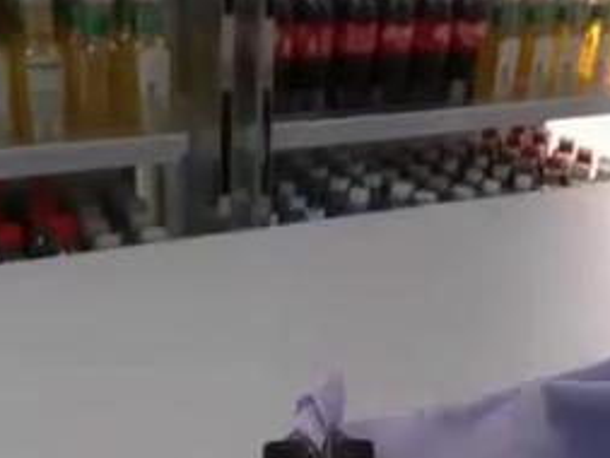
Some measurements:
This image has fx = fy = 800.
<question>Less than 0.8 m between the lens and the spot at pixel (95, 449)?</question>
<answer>yes</answer>
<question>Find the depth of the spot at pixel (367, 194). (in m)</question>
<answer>1.314 m</answer>
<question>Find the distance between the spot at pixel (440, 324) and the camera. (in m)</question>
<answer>0.497 m</answer>
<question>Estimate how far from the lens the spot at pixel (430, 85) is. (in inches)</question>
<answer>52.2 in</answer>
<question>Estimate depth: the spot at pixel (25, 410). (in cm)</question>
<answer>38.2 cm</answer>
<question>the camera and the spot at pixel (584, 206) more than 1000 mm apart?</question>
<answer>no</answer>
